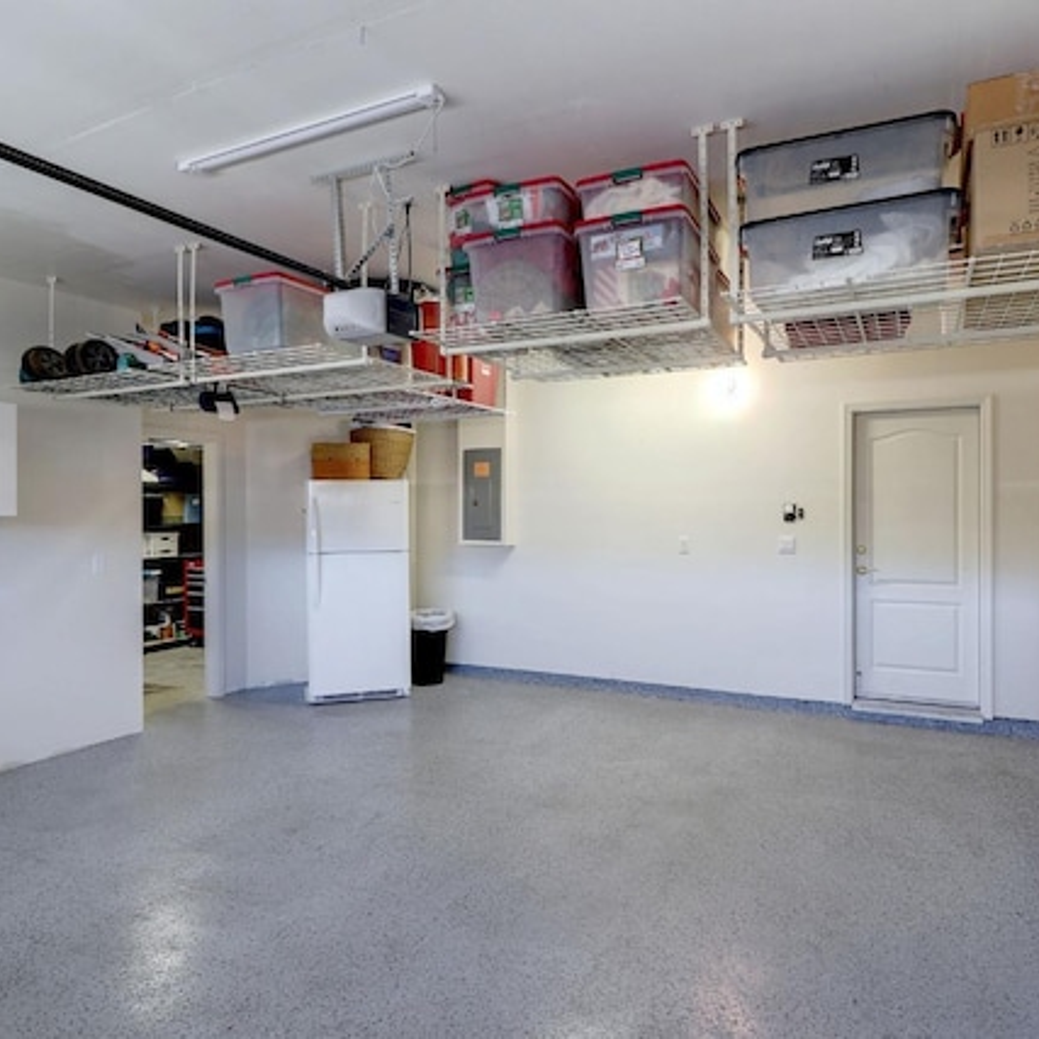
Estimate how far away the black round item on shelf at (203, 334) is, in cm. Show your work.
Opposite edges: (158, 334), (224, 334)
Physical span ≈ 34.3 cm
Apparent span = 224 − 158 = 66 px
Focal length ≈ 700 px
Depth = focal length × physical span / apparent span = 700 × 34.3 / 66 = 363.8 cm
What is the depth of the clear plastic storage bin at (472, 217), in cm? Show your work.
Opposite edges: (456, 185), (456, 246)
Physical span ≈ 22.3 cm
Apparent span = 246 − 185 = 61 px
Depth = focal length × physical span / apparent span = 700 × 22.3 / 61 = 255.9 cm
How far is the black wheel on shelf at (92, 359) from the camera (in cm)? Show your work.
Opposite edges: (64, 356), (119, 356)
Physical span ≈ 27.9 cm
Apparent span = 119 − 64 = 55 px
Depth = focal length × physical span / apparent span = 700 × 27.9 / 55 = 355.1 cm
